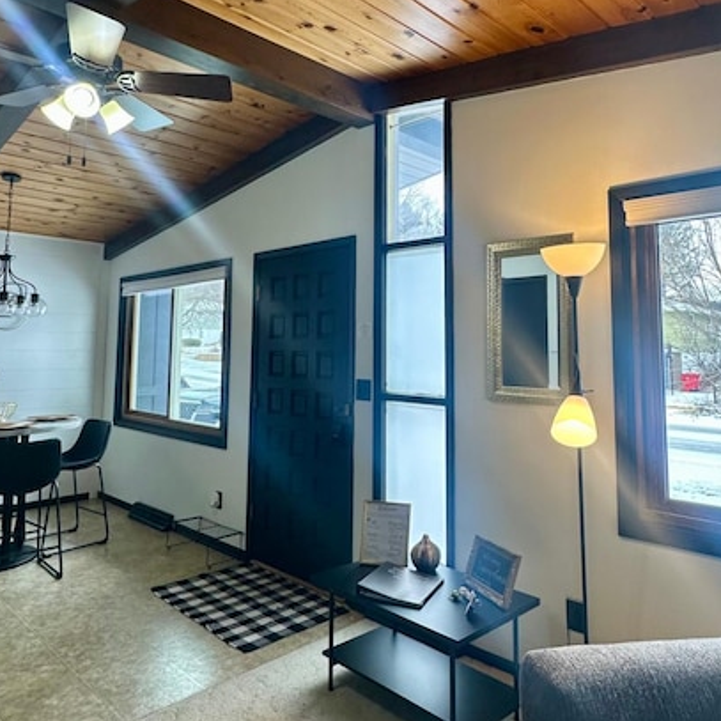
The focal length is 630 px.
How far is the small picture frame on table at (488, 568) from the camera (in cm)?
243.0
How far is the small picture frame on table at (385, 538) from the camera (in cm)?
275.8
